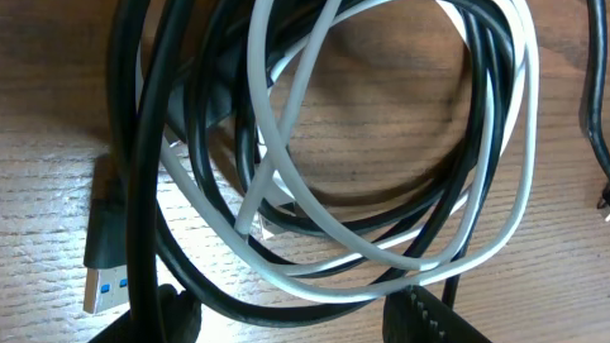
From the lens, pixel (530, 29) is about 12.3 cm away.
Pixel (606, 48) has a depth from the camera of 15.0 cm.
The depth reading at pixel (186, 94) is 9.7 cm.
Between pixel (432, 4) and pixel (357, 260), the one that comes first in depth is pixel (432, 4).
